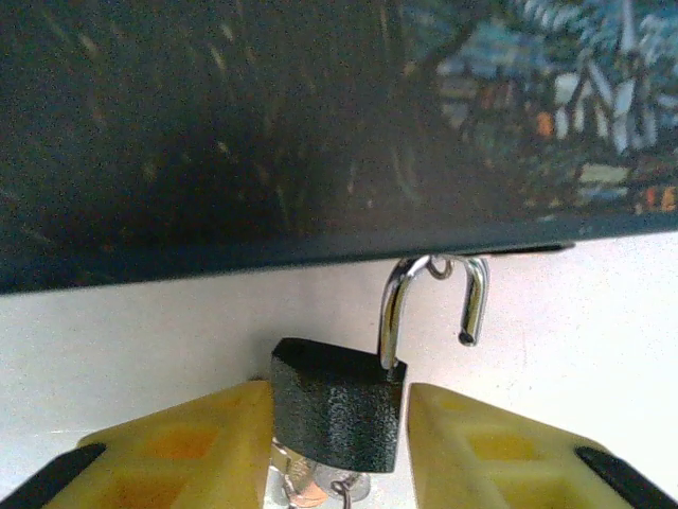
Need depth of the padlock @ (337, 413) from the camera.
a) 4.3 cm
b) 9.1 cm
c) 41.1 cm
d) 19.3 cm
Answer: b) 9.1 cm
